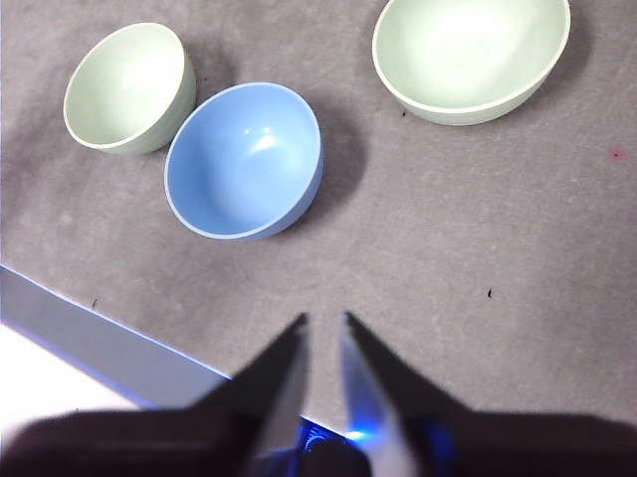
[request] How far forward until the jaws are level with the blue bowl @ (x=244, y=163)?
A. 6.2 cm B. 29.8 cm C. 13.6 cm
[reply] B
[request] how far should the hand go to the side and up or down to be in front of the pale green bowl @ (x=129, y=98)
A. right by 20.7 cm, up by 3.6 cm B. left by 20.7 cm, down by 3.6 cm C. left by 20.7 cm, up by 3.6 cm D. right by 20.7 cm, down by 3.6 cm
[reply] C
[request] Range to the pale green bowl @ (x=129, y=98)?
A. 138.1 cm B. 47.7 cm C. 81.1 cm
[reply] B
[request] lateral delta fingertips to the blue bowl @ (x=244, y=163)
A. right by 7.5 cm B. left by 7.5 cm
[reply] B
